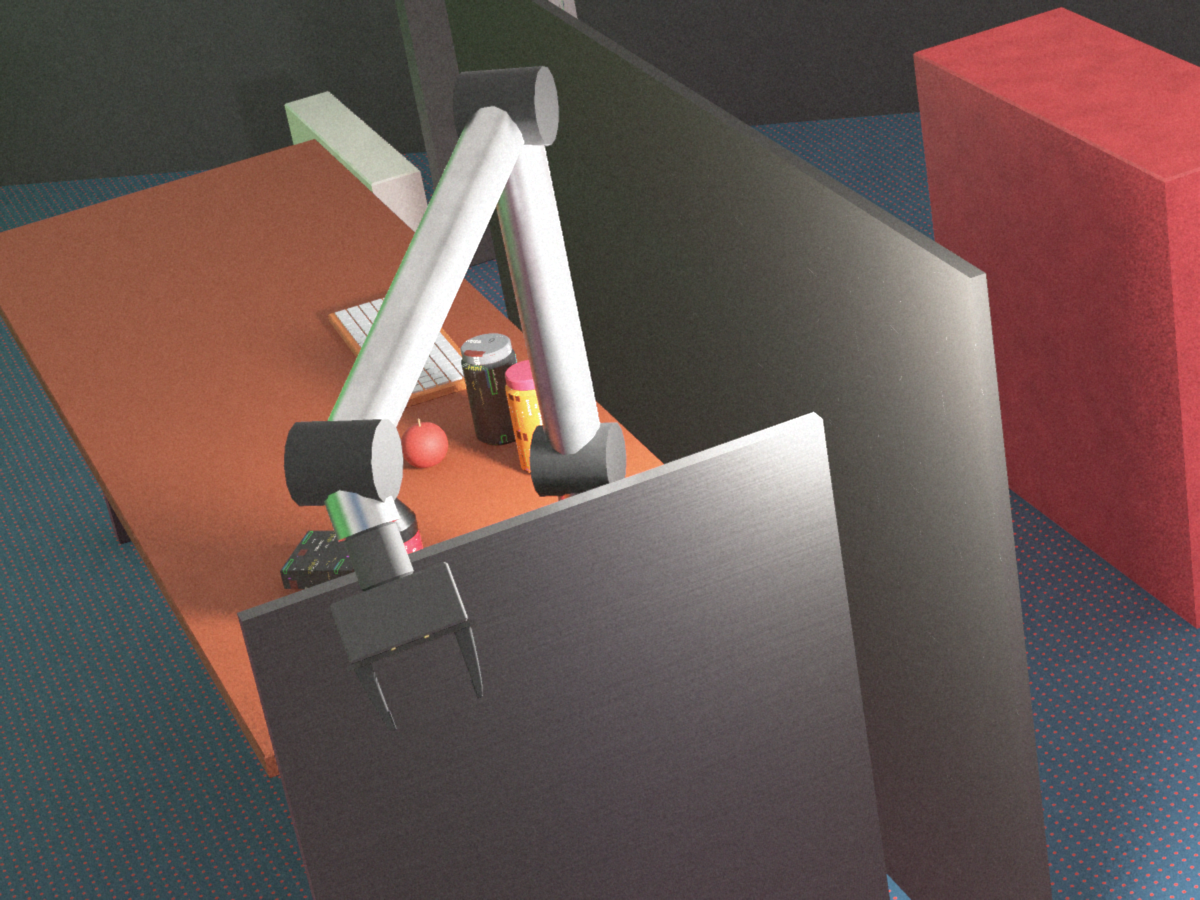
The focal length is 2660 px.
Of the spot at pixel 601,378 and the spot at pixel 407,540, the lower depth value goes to the spot at pixel 407,540.
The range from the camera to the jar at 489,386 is 3.5 m.
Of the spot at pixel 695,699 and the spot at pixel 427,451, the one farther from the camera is the spot at pixel 427,451.
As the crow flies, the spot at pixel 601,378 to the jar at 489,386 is 1.1 m.
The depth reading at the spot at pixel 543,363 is 2.9 m.
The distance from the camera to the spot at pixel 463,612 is 2.6 m.
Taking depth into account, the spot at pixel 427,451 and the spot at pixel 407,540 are 0.4 m apart.
